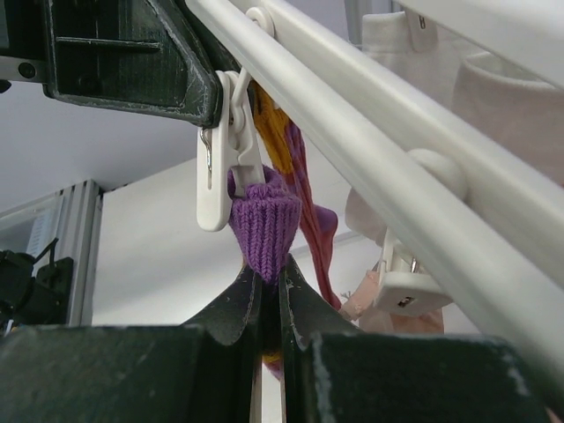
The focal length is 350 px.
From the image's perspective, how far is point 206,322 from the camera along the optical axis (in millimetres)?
76

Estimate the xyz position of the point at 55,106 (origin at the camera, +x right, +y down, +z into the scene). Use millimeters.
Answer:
(-428, -204, 644)

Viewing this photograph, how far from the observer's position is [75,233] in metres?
0.682

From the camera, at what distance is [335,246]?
1.667 ft

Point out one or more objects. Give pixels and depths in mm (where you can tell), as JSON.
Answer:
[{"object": "hanger bar", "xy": [352, 132]}, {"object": "white clip", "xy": [218, 176], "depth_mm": 113}]

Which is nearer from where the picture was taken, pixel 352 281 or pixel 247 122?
pixel 247 122

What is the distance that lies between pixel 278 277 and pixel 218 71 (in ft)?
0.226

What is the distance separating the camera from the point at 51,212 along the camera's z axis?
0.741 meters

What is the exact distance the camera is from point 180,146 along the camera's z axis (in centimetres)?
77.5

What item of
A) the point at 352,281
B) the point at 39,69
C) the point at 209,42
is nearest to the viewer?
the point at 209,42

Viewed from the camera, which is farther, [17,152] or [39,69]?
[17,152]

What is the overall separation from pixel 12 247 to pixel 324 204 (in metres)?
0.657

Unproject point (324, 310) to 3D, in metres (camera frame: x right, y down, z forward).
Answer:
(0.011, 0.024, 0.087)

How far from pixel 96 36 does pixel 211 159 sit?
73 mm

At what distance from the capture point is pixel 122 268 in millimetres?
604

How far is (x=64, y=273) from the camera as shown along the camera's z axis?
611 mm

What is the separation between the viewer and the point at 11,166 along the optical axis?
71.3 centimetres

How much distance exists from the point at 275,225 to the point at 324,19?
64.2 cm
